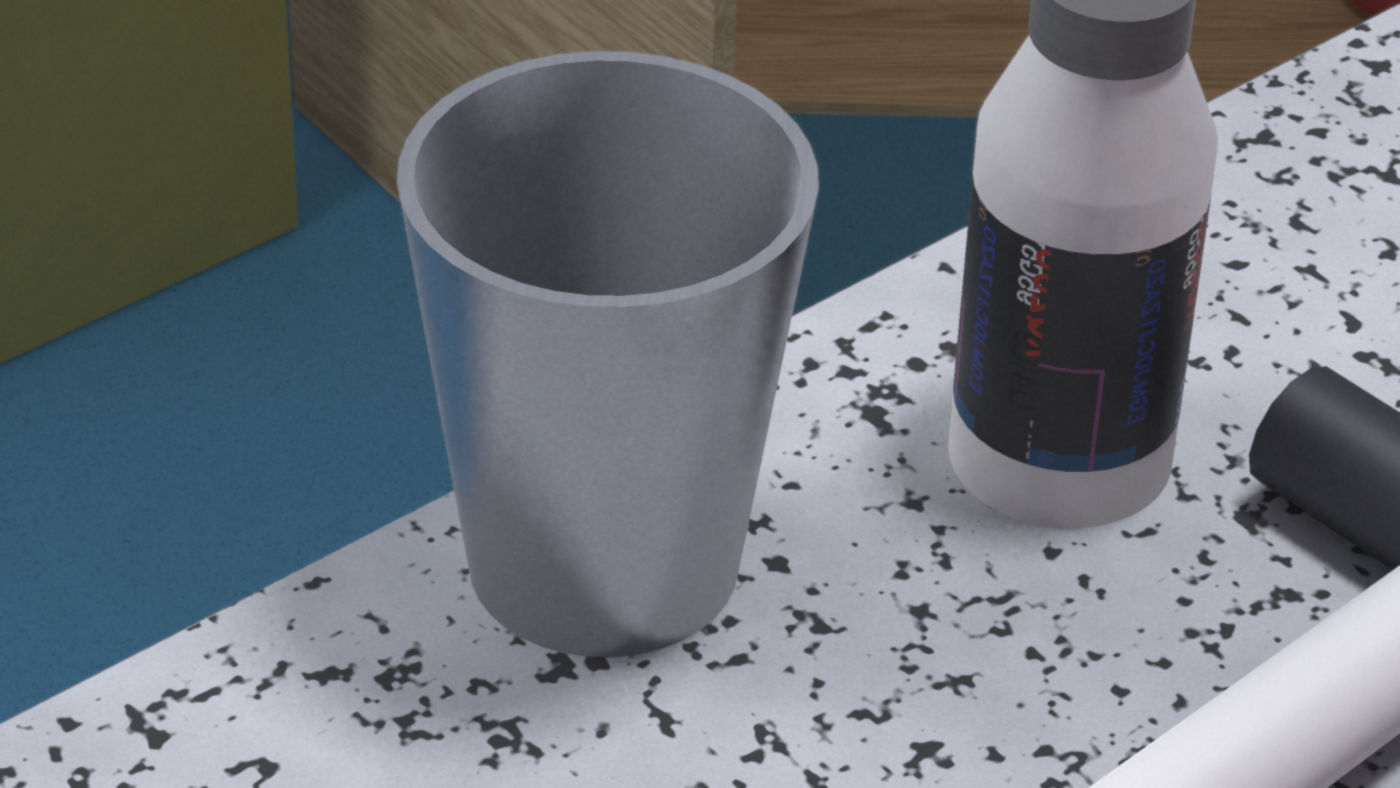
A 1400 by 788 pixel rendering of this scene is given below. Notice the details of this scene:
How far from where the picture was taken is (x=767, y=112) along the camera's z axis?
0.69 m

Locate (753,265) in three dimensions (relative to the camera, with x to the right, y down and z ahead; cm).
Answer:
(0.9, -2.2, 65.4)

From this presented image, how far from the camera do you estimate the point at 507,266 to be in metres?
0.71

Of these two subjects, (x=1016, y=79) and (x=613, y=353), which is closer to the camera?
(x=613, y=353)

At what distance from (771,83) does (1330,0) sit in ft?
1.25

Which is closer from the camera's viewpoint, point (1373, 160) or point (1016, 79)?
point (1016, 79)

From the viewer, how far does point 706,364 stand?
2.171 feet

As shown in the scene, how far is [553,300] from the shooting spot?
64.5 cm

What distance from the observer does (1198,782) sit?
66.0 cm

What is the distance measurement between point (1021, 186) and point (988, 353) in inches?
1.70

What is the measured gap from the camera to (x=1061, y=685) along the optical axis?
2.336ft

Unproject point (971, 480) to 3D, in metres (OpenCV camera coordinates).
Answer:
(0.054, 0.017, 0.751)

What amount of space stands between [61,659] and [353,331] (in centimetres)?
30.4

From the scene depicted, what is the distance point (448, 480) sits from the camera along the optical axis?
2.08m

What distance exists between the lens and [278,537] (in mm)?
2042

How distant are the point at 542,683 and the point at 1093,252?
131 mm

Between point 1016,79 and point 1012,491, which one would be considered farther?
point 1012,491
